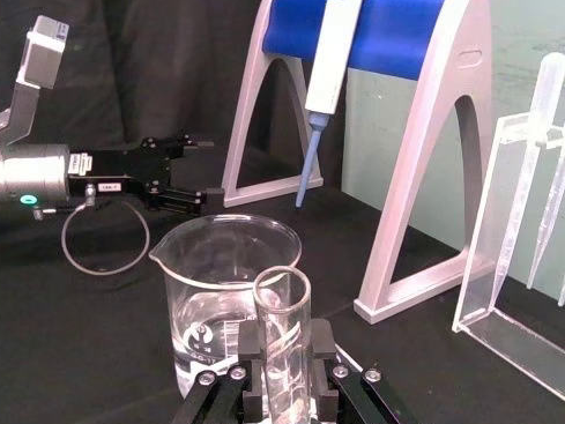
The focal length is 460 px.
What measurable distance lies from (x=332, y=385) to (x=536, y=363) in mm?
302

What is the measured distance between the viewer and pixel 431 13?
1.177 feet

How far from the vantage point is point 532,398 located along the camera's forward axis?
0.350 metres

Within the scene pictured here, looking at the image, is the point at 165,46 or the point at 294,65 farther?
the point at 165,46

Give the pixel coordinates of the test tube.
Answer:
[283, 319]

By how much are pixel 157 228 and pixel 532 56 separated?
0.598 m

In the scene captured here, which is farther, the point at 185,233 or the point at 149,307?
the point at 149,307

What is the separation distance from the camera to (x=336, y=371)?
0.474 ft

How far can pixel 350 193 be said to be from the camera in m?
1.118

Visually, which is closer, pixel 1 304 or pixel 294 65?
pixel 1 304

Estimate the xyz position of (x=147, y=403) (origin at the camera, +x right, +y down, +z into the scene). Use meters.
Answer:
(-0.098, 0.140, 0.329)

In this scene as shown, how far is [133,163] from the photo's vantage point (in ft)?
1.448

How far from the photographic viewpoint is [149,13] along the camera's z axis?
0.802 m

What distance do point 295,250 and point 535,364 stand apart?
22.0 cm

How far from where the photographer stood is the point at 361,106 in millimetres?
1008

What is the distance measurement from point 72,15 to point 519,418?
0.807m

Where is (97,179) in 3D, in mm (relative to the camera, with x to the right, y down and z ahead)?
(-176, -31, 420)

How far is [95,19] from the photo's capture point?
0.751 m
